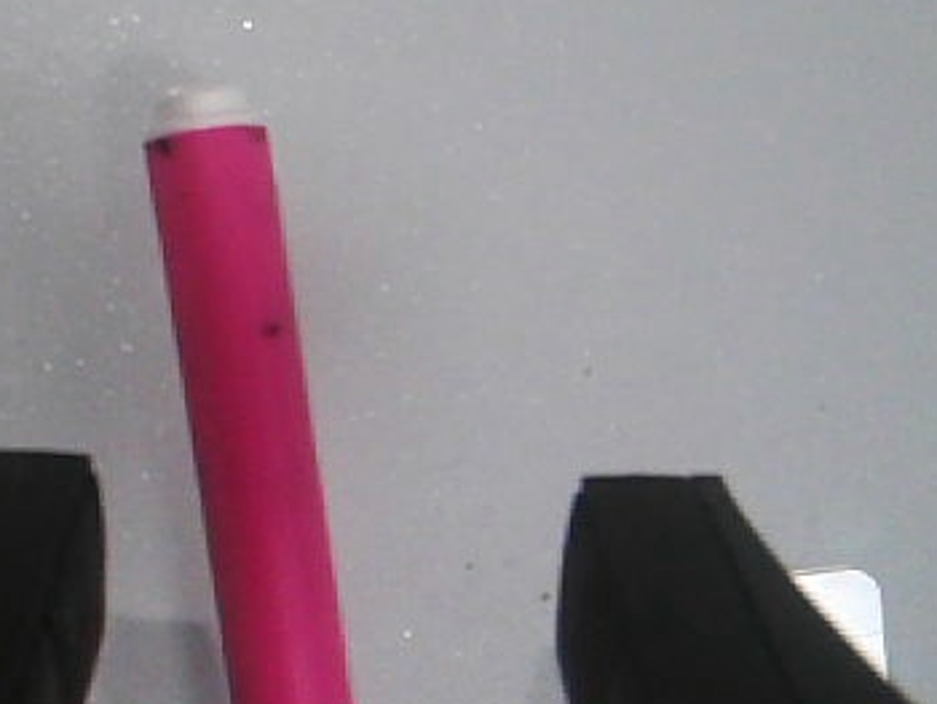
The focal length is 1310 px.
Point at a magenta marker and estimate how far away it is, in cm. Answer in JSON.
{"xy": [207, 153], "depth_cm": 15.9}
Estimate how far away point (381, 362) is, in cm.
17.7
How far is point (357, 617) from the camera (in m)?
0.18
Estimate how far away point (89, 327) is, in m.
0.17
